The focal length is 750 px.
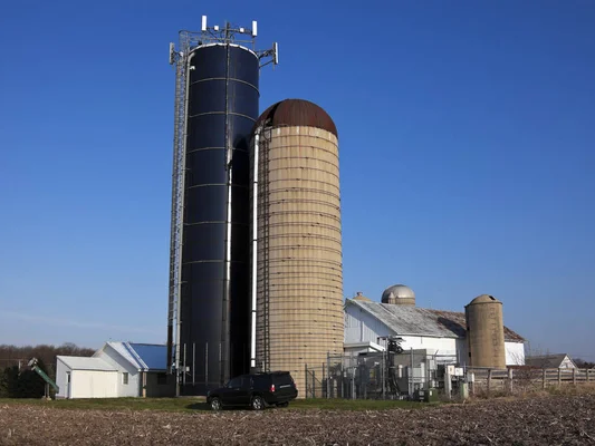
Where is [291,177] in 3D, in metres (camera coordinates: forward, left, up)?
(44.69, 0.33, 2.70)

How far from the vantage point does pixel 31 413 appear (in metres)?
31.8

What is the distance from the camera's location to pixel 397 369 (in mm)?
40340

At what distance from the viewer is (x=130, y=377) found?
53.3 m

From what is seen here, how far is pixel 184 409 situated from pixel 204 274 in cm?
1199

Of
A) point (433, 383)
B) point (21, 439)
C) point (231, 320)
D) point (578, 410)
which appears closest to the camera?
point (21, 439)

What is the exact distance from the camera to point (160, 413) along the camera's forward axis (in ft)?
107

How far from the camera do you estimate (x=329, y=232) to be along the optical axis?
4494 centimetres

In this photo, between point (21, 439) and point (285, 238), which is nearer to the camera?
point (21, 439)

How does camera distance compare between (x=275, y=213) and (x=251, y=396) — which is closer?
(x=251, y=396)

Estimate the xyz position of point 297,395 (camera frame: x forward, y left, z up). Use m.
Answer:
(38.54, 0.00, -8.87)

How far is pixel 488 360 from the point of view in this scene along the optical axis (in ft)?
202

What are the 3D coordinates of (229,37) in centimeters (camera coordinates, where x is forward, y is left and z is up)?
(5103, 464, 1267)

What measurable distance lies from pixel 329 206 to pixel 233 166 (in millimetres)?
7030

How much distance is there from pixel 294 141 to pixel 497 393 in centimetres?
1847

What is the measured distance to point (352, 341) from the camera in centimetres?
6098

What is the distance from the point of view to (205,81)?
49.4 metres

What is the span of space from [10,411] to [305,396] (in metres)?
15.9

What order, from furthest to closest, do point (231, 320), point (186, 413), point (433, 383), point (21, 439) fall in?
point (231, 320) → point (433, 383) → point (186, 413) → point (21, 439)

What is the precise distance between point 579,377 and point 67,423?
3295 cm

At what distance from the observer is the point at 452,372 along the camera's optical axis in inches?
1520

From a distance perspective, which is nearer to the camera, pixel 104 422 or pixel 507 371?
pixel 104 422

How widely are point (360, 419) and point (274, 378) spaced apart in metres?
9.06
